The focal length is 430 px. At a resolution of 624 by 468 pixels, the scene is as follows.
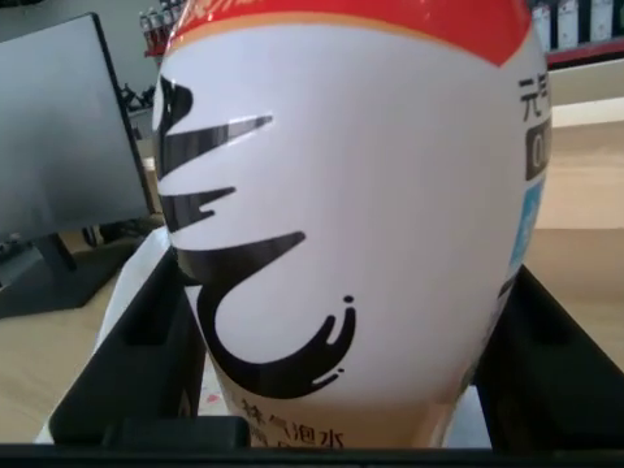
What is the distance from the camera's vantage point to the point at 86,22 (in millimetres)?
530

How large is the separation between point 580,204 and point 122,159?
23.28 inches

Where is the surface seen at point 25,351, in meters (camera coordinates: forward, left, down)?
(0.563, 0.386, 0.158)

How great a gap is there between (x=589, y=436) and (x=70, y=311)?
2.326 feet

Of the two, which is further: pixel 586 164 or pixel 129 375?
pixel 586 164

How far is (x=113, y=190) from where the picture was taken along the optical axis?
2.048 feet

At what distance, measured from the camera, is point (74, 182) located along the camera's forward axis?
25.13 inches

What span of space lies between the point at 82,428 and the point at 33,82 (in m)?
0.682

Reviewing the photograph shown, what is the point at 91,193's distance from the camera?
63.6 centimetres

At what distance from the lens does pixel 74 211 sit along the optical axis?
652 mm

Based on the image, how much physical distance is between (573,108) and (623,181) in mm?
149

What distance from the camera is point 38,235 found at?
2.237 ft

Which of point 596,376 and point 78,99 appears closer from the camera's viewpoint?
point 596,376

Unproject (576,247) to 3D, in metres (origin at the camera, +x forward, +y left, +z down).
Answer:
(0.489, -0.297, 0.015)

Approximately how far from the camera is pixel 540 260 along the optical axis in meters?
0.485

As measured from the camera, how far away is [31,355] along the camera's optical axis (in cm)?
55.0

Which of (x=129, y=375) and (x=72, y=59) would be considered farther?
(x=72, y=59)
